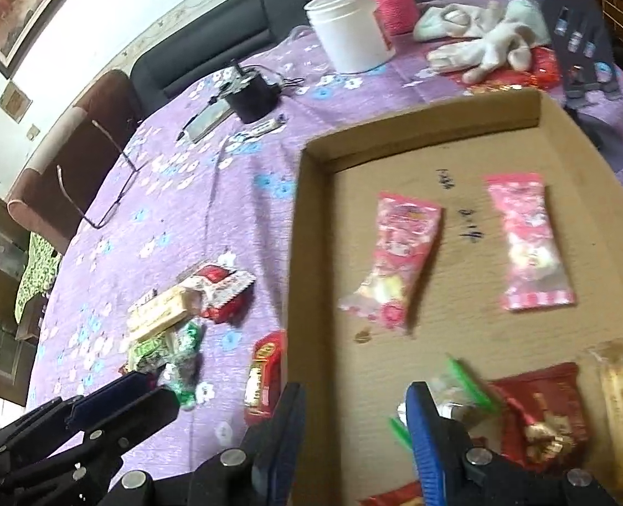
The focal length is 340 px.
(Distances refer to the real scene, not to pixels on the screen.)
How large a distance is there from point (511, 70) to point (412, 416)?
0.35 m

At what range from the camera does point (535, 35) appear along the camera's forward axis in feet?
0.85

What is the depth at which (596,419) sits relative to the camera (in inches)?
4.31

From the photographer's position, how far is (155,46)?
1.41 m

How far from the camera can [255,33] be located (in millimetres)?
1254

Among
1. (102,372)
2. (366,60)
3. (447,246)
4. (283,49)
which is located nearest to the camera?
(447,246)

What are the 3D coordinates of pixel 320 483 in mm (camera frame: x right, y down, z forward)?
(2, 123, 152)

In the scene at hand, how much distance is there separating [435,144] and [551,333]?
0.18m

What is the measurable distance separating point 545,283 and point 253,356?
0.19m

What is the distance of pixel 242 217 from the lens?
317 mm

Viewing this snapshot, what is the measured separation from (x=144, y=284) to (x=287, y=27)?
1288mm

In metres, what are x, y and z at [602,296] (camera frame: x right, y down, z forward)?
(0.165, 0.019, 0.141)

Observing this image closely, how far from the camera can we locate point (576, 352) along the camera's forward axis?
13.4 centimetres

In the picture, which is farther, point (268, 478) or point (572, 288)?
point (572, 288)

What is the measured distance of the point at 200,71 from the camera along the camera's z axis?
140.1cm

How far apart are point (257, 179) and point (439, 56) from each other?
0.795 feet

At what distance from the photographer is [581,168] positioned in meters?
0.17

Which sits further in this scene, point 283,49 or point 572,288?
point 283,49

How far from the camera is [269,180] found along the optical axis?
1.090 feet

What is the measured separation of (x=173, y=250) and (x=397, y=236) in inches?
10.02

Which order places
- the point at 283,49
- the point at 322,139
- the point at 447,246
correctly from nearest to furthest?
1. the point at 447,246
2. the point at 322,139
3. the point at 283,49

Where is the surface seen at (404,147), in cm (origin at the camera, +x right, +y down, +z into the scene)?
(7.5, -9.0, 26.7)

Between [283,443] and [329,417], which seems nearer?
[283,443]
